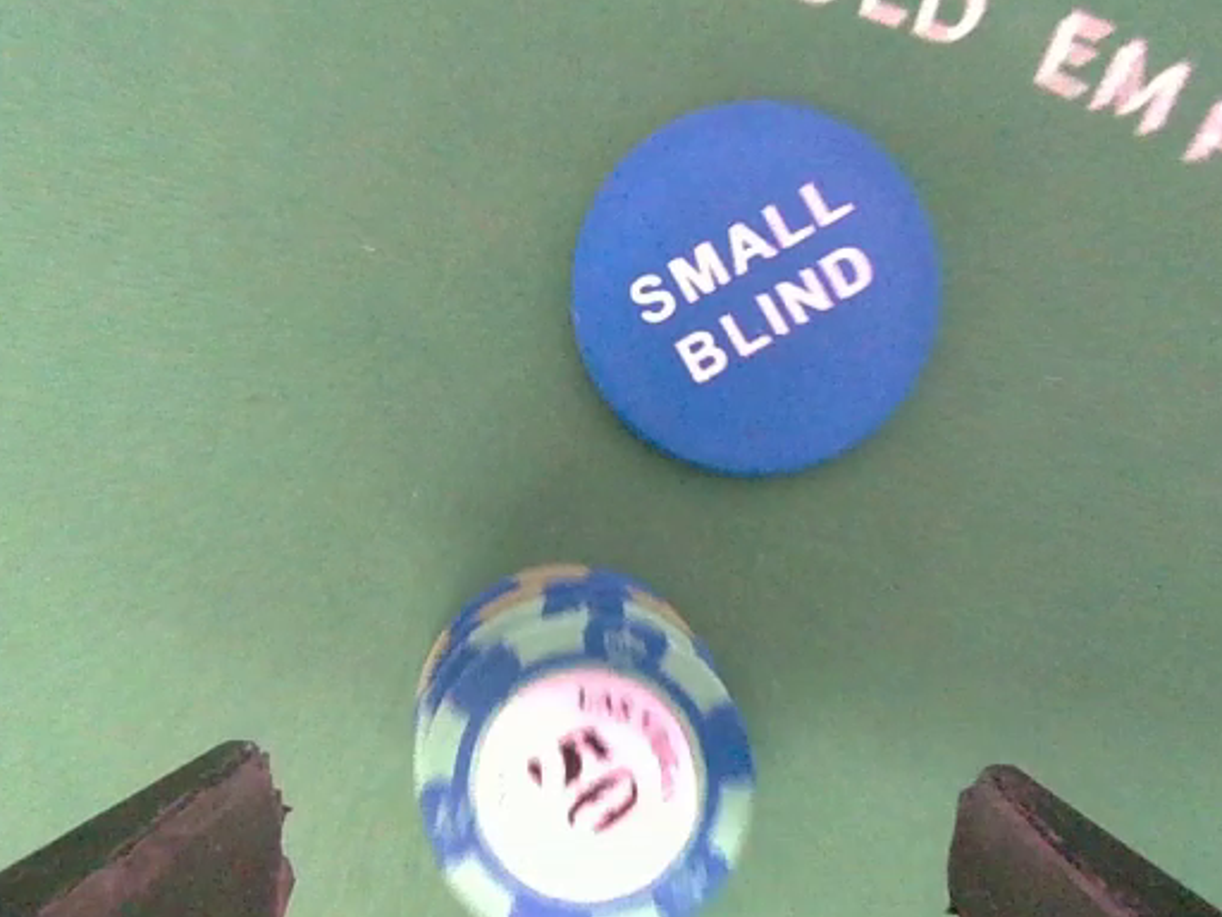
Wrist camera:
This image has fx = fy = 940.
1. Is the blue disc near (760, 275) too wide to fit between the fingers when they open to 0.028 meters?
Yes.
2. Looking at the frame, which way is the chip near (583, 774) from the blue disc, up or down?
down
